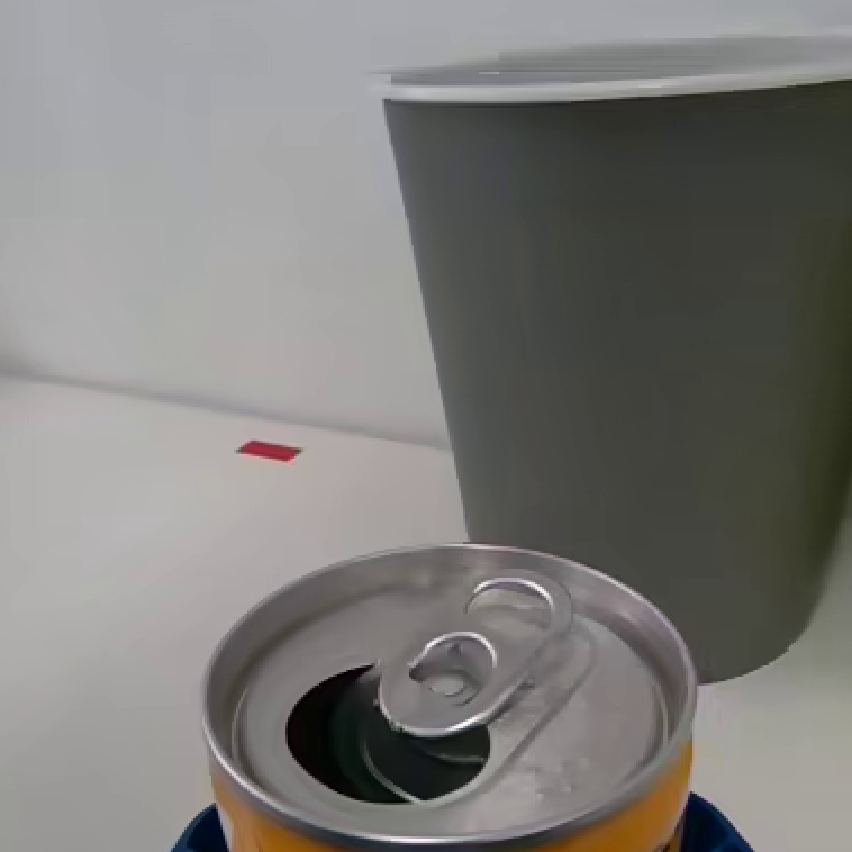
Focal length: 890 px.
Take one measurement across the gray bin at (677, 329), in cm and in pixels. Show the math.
Actual span ≈ 27.7 cm
Opposite edges: (675, 47), (715, 677)
Span in the image = √((715 − 675)² + (677 − 47)²) = 631 px
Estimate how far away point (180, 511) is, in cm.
52.6
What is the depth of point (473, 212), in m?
0.274
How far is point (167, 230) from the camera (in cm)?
59.1
